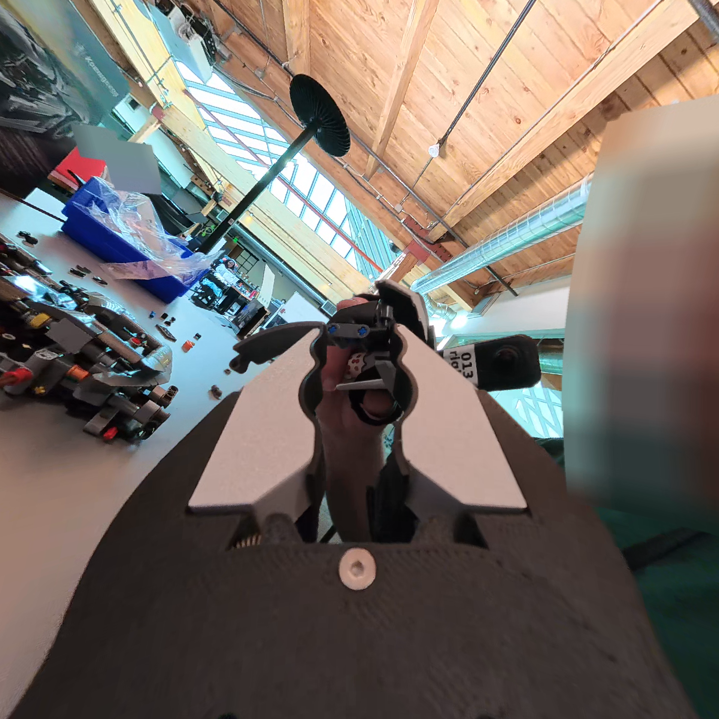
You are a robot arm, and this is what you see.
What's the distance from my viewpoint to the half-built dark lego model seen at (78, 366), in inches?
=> Depth: 6.8 inches.
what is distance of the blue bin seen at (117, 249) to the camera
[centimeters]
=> Estimated at 52.1 centimeters.
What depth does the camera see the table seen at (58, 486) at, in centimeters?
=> The table seen at (58, 486) sits about 13.7 centimeters away.
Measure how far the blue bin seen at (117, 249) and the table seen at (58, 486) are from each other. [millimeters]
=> ~537 millimeters
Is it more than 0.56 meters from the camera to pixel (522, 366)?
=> Nope
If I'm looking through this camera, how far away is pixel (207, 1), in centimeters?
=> I'd estimate 359.6 centimeters.
